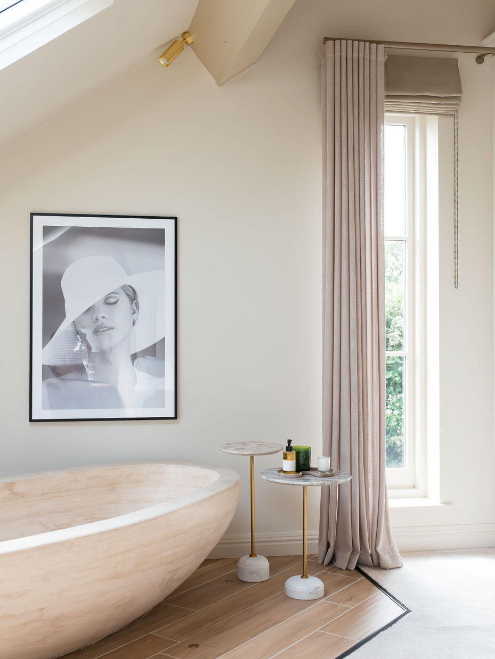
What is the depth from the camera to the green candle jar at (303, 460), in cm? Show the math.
Opposite edges: (301, 445), (304, 471)
Real size across the line of sight ≈ 12.2 cm
Size in pixels = √((304 − 301)² + (471 − 445)²) = 26 px
Focal length ≈ 630 px
Distance from the camera = focal length × real size / size in pixels = 630 × 12.2 / 26 = 295.6 cm
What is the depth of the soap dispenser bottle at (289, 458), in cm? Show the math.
Opposite edges: (289, 438), (289, 473)
Real size across the line of sight ≈ 16.5 cm
Size in pixels = 473 − 438 = 35 px
Distance from the camera = focal length × real size / size in pixels = 630 × 16.5 / 35 = 297.0 cm
